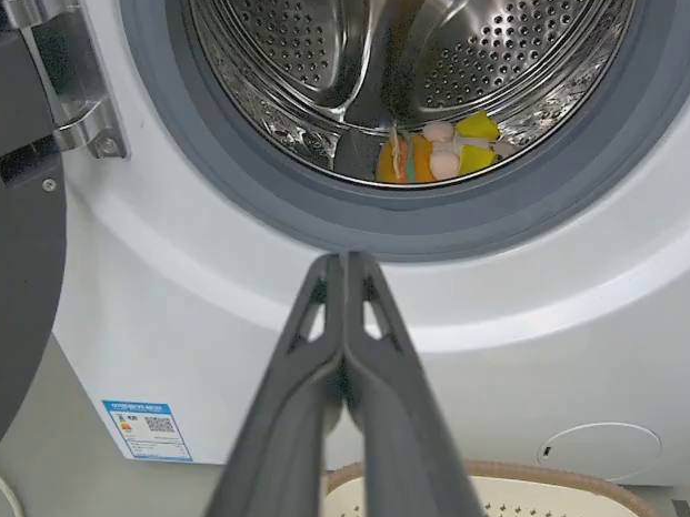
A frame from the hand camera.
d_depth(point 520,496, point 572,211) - 91 millimeters
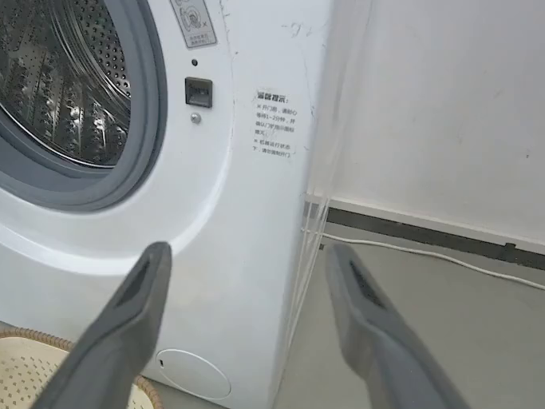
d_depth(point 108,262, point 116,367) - 389 millimeters
